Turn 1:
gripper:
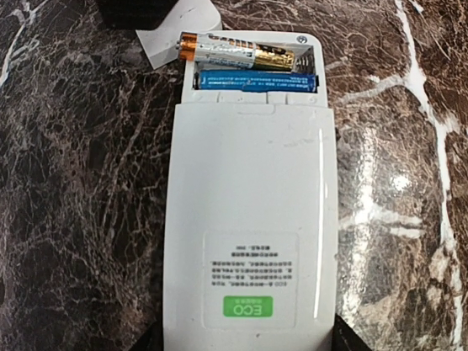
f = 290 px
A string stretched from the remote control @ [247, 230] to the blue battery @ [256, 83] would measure 51 millimetres.
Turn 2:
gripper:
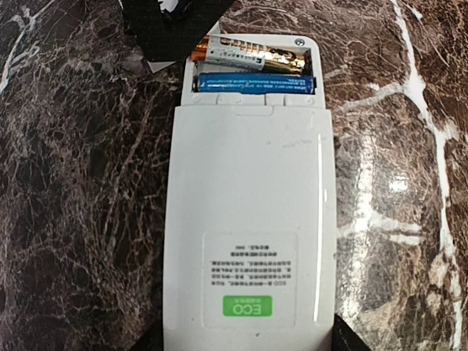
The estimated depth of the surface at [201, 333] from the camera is 79 millimetres.
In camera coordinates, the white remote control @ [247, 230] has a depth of 86 millimetres.
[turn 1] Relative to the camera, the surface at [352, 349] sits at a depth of 69 millimetres.
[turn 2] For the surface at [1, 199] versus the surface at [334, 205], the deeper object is the surface at [1, 199].
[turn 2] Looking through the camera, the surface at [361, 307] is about 96 millimetres away.
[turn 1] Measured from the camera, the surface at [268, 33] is 104 millimetres away.
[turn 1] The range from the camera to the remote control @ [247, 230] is 86 millimetres.
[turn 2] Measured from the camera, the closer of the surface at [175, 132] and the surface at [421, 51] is the surface at [175, 132].
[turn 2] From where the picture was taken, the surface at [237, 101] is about 98 millimetres away.
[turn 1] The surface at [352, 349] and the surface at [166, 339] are 57 millimetres apart.
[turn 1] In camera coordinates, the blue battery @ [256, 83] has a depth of 99 millimetres.
